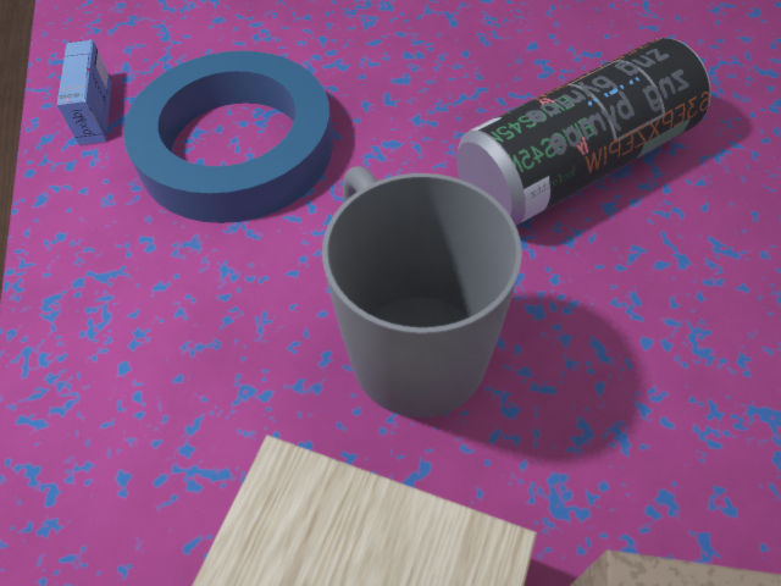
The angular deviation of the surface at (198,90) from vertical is 0°.
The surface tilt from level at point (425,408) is 86°.
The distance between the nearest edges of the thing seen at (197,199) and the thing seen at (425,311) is 51 mm.
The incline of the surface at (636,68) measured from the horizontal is 2°.
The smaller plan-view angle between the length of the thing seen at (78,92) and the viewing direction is 7°.
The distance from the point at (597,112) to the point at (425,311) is 129 mm.
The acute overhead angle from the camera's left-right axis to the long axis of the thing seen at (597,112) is 33°.
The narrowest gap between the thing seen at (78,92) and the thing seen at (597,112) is 207 mm.
